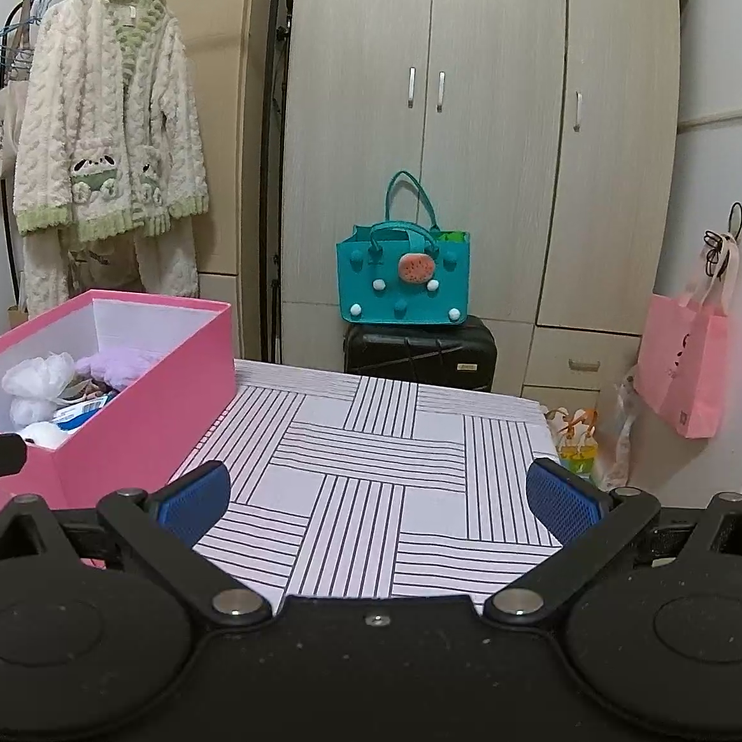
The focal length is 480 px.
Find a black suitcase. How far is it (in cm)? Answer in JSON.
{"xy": [434, 355], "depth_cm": 106.0}
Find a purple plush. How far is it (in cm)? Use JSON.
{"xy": [116, 366], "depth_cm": 40.7}
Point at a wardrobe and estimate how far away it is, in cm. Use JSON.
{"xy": [505, 58], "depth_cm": 96.8}
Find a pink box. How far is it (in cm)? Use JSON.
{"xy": [148, 429], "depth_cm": 33.5}
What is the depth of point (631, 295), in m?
1.182
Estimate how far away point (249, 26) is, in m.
1.069
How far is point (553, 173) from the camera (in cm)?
107.6
